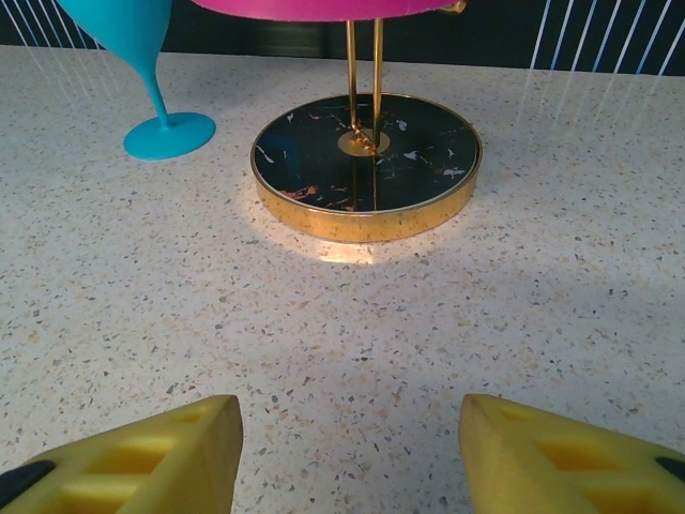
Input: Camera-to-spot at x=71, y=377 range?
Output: Approximately 0.193 metres.
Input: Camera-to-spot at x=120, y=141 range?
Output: Approximately 0.346 metres.
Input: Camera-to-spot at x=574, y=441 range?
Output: Approximately 0.071 metres.
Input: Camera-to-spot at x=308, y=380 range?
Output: Approximately 0.185 metres.
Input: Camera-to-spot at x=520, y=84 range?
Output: Approximately 0.379 metres.
